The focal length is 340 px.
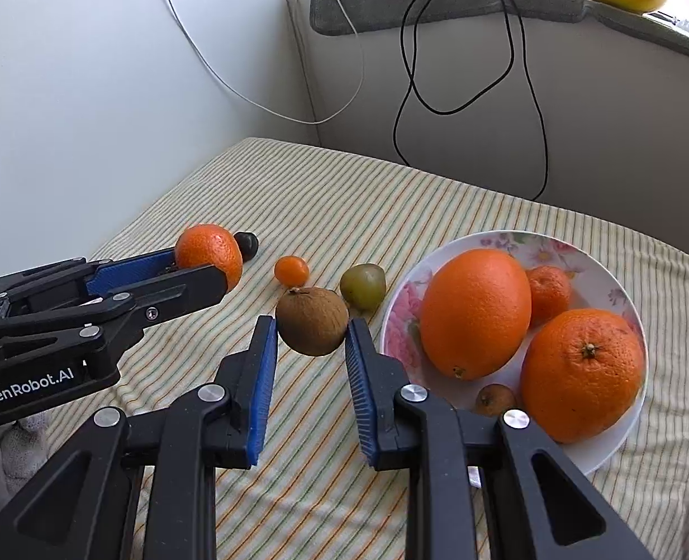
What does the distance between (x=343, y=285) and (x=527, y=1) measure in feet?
1.330

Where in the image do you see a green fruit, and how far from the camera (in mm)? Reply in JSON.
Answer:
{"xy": [364, 286], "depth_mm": 232}

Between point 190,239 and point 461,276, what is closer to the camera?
point 190,239

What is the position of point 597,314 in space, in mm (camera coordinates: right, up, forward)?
(133, -22, 144)

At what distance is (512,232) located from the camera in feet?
0.753

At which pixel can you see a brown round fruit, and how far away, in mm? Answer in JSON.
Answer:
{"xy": [312, 321], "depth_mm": 115}

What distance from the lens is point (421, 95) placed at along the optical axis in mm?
447

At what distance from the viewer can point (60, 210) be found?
0.288m

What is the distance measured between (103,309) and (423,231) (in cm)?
25.0

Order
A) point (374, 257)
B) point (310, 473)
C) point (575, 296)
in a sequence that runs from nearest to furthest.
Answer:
point (310, 473)
point (575, 296)
point (374, 257)

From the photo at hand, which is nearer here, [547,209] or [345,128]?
[547,209]

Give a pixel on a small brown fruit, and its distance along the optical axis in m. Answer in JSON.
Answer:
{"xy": [495, 398], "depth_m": 0.164}

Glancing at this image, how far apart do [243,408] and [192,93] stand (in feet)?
1.477

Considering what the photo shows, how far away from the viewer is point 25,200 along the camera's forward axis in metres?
0.245

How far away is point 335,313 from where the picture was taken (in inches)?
4.64

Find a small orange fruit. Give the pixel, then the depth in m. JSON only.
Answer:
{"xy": [291, 271], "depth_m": 0.262}

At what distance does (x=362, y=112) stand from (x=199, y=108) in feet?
0.891

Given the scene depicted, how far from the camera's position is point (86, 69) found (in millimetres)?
244

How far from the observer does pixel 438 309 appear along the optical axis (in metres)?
0.177

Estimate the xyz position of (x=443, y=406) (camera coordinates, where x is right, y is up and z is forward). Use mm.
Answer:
(25, -31, 78)

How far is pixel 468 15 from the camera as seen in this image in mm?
321

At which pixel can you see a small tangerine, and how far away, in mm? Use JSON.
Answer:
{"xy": [550, 286], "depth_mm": 187}
